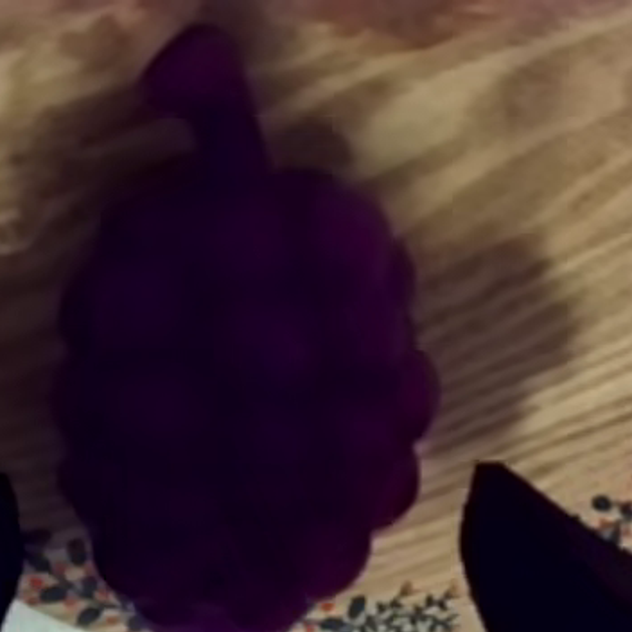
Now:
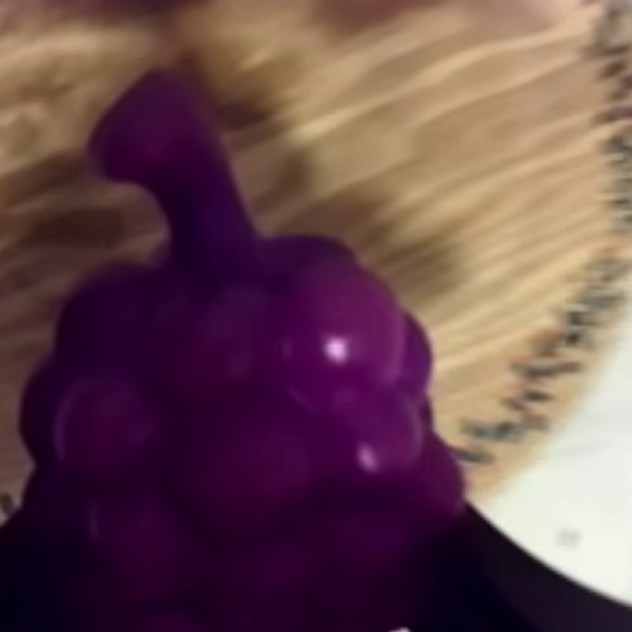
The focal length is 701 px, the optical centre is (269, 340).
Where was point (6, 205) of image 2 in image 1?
[81, 144]
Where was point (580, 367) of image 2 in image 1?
out of view
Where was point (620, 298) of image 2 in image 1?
out of view
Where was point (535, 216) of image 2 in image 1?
out of view
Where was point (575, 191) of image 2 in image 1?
out of view
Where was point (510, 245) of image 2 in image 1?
out of view
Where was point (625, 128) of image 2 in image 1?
out of view
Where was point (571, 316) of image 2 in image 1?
out of view
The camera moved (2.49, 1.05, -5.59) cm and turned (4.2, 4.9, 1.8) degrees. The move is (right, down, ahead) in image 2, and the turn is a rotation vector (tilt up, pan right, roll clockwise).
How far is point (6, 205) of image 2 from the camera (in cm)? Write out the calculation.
In image 1: (81, 144)
Lens distortion: too large to triangulate
Depth ≈ 18.2 cm
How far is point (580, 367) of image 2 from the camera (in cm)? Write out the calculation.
In image 1: out of view, so can't triangulate
Depth ≈ 22.8 cm
